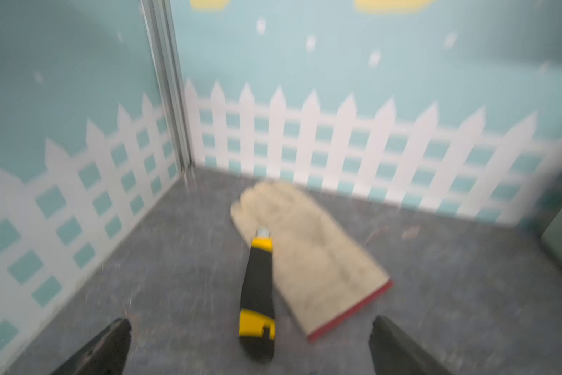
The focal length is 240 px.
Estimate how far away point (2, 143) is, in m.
0.246
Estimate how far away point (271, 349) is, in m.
0.237
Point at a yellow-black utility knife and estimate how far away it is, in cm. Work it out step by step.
Location: (258, 286)
Edges: (257, 231), (257, 361)
Apparent size = 361 - 231 = 130 px
True size ≈ 15.2 cm
Depth = focal length × true size / apparent size = 240 × 15.2 / 130 = 28.1 cm
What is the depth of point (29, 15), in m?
0.252
